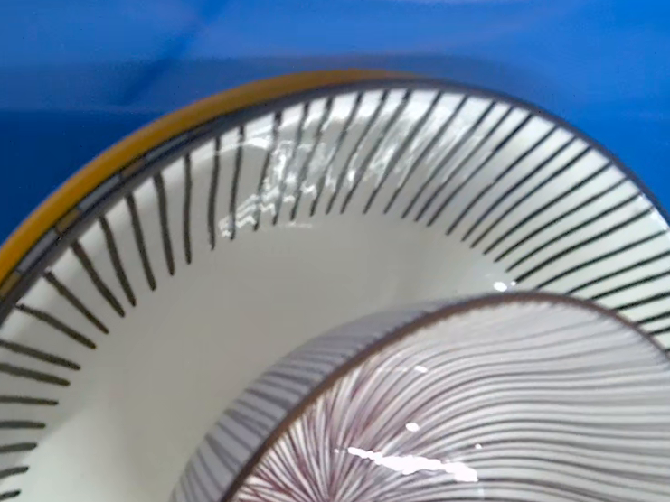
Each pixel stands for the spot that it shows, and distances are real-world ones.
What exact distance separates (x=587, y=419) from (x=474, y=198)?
0.157 ft

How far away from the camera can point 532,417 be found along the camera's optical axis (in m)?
0.139

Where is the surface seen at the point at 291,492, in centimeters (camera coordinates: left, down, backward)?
(1.0, 5.0, -13.4)

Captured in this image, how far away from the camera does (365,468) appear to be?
141 millimetres

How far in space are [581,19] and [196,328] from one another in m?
0.084

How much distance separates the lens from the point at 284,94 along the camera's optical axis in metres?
0.109

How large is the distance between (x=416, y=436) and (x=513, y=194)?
0.178ft

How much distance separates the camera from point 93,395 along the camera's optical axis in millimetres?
115

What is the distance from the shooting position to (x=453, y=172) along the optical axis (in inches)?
5.68

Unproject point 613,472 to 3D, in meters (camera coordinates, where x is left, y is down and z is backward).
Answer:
(-0.052, 0.042, -0.139)

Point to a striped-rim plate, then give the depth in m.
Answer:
[131,343], 0.119 m

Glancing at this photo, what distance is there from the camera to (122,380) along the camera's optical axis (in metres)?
0.120

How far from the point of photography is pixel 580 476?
5.57 inches

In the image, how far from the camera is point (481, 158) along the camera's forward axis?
0.143 m
